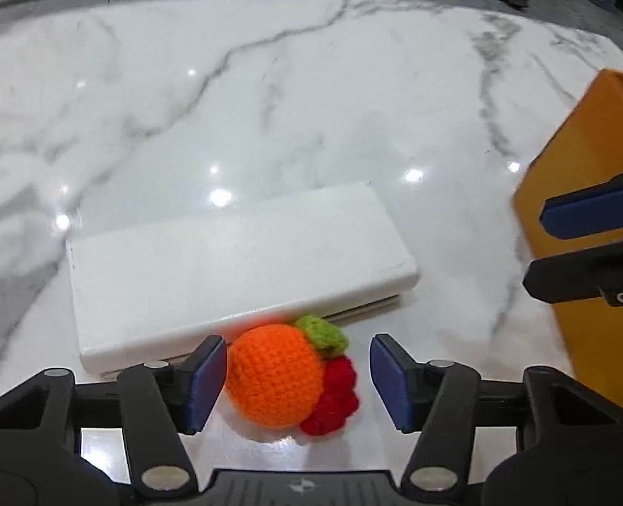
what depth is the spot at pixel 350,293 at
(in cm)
~20.0 centimetres

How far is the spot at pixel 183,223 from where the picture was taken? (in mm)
~199 millimetres

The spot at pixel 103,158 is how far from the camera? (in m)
~0.246 metres

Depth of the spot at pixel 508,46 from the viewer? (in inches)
~16.4 inches

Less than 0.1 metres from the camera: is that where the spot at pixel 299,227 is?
nope

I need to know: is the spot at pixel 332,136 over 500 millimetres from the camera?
nope

